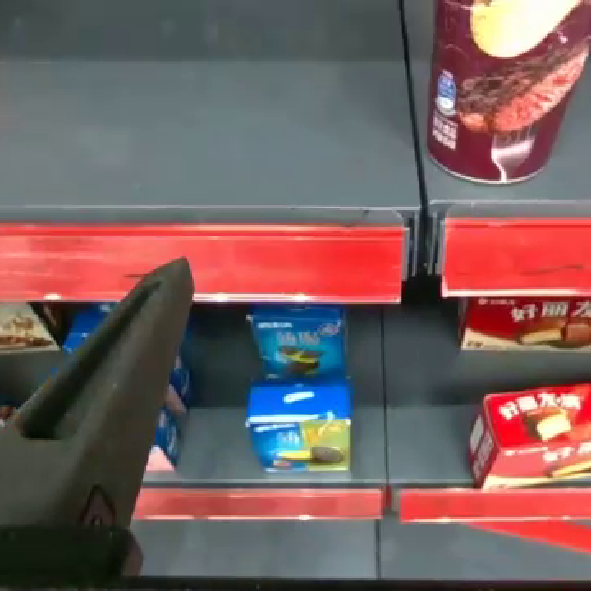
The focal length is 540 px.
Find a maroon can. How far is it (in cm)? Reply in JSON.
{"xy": [514, 43], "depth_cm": 21.8}
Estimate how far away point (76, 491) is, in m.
0.072
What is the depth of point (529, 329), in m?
0.635
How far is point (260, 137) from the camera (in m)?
0.295
